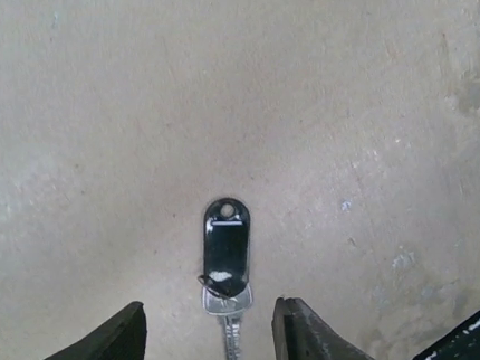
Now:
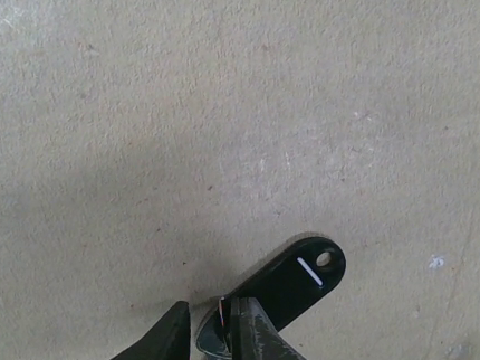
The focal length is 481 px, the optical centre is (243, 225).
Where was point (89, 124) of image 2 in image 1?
[93, 206]
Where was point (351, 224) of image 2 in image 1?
[272, 202]
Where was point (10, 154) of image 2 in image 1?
[58, 239]
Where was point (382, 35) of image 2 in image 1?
[231, 88]
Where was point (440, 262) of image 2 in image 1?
[348, 203]
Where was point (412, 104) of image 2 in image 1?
[271, 117]
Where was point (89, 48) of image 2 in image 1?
[77, 166]
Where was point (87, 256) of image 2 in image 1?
[122, 283]
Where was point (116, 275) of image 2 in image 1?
[143, 289]
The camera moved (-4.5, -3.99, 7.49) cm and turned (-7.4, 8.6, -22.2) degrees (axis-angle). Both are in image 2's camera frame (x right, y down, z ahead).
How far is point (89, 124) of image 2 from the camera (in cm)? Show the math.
Same point in image 1: (93, 206)
Lens distortion: small
Without the rotation = (93, 206) rotated by (7.4, -8.6, 22.2) degrees = (39, 67)
Disparity in y = 67 - 124 = -57 px
Pixels from centre = 67 - 225 = -158 px
Depth = (focal length * move down - pixels from centre * move ahead) / disparity = (481 * (-3.99) - (-158) * 7.49) / (-57) = (-1919.19 - (-1183.42)) / (-57) = -735.77 / (-57) = 12.9 cm
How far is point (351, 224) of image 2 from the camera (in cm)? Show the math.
Same point in image 1: (272, 202)
Lens distortion: small
Without the rotation = (272, 202) rotated by (7.4, -8.6, 22.2) degrees = (220, 139)
Disparity in x = 220 - 351 = -131 px
Pixels from centre = 220 - 243 = -23 px
Depth = (focal length * move right - pixels from centre * move ahead) / disparity = (481 * (-4.5) - (-23) * 7.49) / (-131) = (-2164.5 - (-172.27)) / (-131) = -1992.23 / (-131) = 15.2 cm
